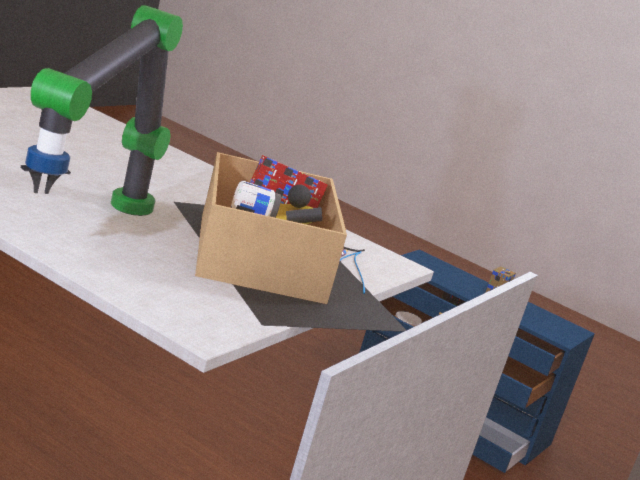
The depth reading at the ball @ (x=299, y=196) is 2.41 m.
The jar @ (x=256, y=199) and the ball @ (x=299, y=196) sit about 0.16 m from each other.
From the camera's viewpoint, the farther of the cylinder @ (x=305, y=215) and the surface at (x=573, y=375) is the surface at (x=573, y=375).
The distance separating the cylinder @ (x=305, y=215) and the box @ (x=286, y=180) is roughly 0.20 m.
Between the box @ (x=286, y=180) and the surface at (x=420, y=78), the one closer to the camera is the box @ (x=286, y=180).
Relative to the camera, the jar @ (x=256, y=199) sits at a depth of 2.29 m.
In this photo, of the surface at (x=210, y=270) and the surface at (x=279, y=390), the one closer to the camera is the surface at (x=210, y=270).
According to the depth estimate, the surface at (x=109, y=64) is 2.08 m from the camera.
